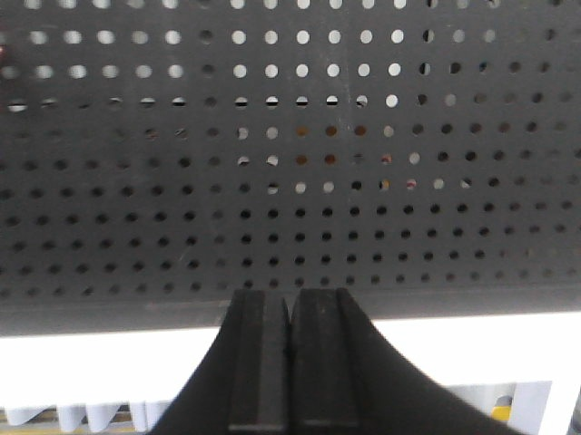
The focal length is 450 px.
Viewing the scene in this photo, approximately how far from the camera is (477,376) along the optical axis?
297 millimetres

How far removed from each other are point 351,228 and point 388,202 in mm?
27

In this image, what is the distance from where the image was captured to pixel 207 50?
23.2cm

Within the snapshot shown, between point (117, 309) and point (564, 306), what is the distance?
0.29m

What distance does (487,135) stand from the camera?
258 mm

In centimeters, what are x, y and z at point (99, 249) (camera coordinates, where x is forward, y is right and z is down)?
(26.9, -11.3, 2.8)

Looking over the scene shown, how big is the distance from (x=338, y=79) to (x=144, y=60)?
101mm

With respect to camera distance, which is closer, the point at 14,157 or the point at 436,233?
the point at 14,157

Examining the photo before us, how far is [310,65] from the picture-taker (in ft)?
0.78

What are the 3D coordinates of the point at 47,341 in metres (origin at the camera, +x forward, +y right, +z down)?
(0.280, -0.149, 0.085)

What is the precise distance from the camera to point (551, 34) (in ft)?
0.79

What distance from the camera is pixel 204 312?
287mm

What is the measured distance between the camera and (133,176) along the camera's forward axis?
0.26 metres

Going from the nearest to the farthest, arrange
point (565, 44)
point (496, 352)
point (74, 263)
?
point (565, 44)
point (74, 263)
point (496, 352)

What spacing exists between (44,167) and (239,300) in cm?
19.8

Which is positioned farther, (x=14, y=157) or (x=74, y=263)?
(x=74, y=263)

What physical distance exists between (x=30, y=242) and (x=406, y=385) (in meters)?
0.26

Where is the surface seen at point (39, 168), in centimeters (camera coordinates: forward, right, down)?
(25.2, -13.9, -1.9)

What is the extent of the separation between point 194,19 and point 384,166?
12.9 cm

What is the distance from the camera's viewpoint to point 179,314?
0.941ft

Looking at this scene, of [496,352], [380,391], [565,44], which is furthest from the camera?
[496,352]

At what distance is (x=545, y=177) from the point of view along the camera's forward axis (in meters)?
0.27

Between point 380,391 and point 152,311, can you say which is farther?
point 152,311
